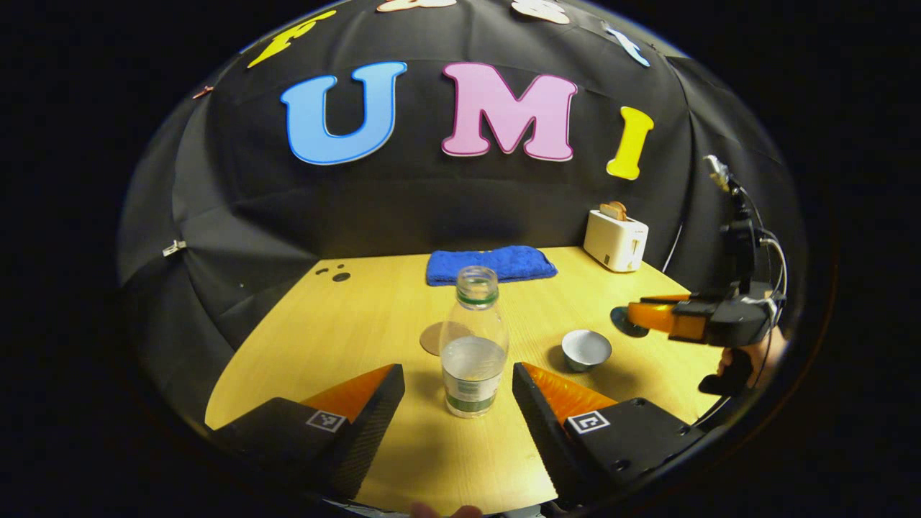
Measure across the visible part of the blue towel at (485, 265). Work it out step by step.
Actual size ~ 32.2 cm
Edges: (427, 269), (549, 261)
Size in pixels = sqrt((549 - 427)**2 + (269 - 261)**2) = 122 px
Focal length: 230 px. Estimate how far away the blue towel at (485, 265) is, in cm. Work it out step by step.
Distance from the camera = focal length * actual size / size in pixels = 230 * 32.2 / 122 = 60.7 cm
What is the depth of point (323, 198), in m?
0.51
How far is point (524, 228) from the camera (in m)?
0.67
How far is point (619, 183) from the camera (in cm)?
60.5
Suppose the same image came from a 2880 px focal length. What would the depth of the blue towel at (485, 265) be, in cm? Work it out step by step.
Distance from the camera = focal length * actual size / size in pixels = 2880 * 32.2 / 122 = 760.1 cm
